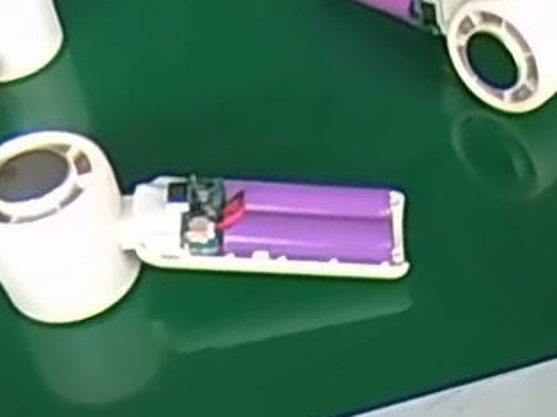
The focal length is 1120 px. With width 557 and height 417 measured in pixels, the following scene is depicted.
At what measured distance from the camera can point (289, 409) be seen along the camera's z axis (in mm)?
688

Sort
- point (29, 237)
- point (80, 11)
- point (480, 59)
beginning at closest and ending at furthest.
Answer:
point (29, 237), point (480, 59), point (80, 11)

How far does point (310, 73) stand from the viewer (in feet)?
2.11

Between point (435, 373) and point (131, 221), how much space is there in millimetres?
295

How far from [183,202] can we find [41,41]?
0.561ft

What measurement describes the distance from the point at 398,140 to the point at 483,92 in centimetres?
14.1

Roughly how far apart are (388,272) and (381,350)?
0.25 m

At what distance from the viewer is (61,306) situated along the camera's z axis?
1.475 feet

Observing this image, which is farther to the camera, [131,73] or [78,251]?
[131,73]

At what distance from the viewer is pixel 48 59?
0.58m

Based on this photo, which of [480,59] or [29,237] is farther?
[480,59]

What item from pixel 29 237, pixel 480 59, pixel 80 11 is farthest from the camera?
pixel 80 11

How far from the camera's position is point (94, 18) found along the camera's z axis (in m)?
0.63

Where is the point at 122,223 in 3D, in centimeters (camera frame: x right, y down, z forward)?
(-5.9, 0.6, 43.8)

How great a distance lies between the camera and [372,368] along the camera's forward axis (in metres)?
0.68

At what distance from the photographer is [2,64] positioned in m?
0.56

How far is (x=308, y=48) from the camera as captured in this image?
2.106 feet

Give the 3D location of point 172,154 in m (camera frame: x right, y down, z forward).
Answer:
(-0.059, -0.030, 0.645)

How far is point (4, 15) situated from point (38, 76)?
0.04m

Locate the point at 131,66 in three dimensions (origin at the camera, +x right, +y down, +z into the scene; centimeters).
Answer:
(-8.0, -7.8, 63.7)

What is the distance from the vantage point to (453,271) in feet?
2.17

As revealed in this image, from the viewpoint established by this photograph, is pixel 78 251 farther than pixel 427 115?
No

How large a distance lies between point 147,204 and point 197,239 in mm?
24
